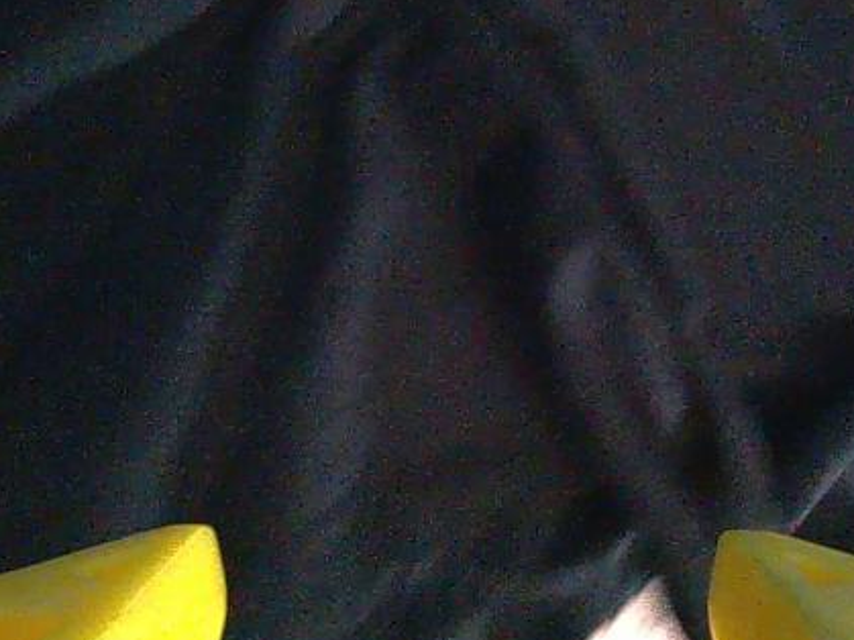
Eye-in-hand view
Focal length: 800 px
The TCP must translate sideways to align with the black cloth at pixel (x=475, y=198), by 0.2 cm right.
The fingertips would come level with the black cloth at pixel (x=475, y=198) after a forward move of 12.1 cm.
